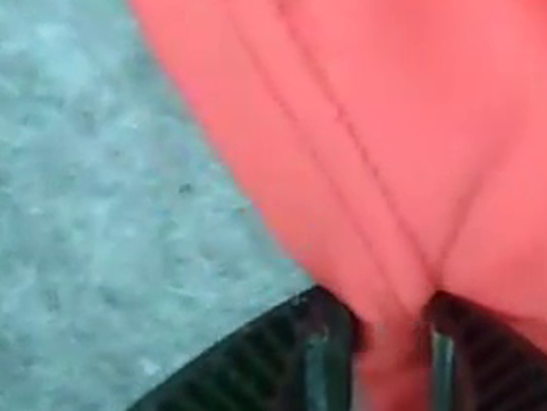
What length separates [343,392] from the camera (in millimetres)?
123

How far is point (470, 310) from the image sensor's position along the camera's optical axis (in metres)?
0.119

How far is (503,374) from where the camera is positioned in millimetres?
106

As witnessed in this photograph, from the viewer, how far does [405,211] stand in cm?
12.5

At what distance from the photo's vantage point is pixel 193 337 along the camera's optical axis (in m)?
0.148

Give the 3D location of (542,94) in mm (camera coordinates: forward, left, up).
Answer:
(121, -38, 16)

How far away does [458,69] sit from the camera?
4.76 inches

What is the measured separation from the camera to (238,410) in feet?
0.339

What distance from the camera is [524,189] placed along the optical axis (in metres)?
0.123

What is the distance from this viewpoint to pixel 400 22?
0.119m
